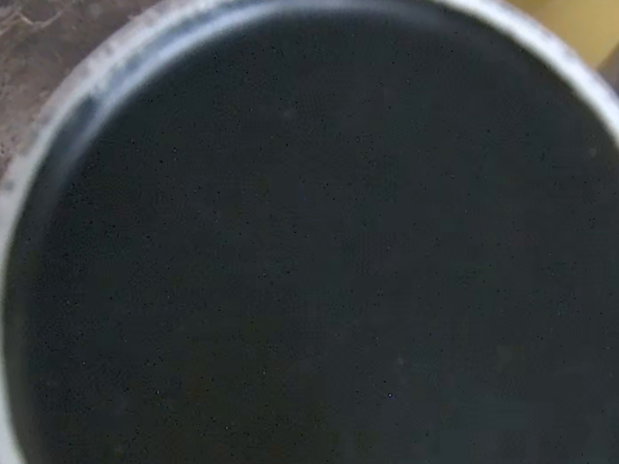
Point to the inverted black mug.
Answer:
(334, 350)

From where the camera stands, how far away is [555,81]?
0.07 metres

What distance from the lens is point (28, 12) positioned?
0.19m

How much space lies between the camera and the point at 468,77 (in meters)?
0.07

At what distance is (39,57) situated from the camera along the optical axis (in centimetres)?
18.5

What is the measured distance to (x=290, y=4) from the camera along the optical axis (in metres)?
0.07

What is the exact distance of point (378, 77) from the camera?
0.238ft

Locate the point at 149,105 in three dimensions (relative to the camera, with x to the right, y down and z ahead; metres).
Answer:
(-0.017, -0.012, 0.070)

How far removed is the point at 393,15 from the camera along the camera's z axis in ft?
0.24

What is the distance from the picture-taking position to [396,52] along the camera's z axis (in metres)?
0.07

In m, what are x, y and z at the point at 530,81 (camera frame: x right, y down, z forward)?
(0.026, -0.016, 0.072)
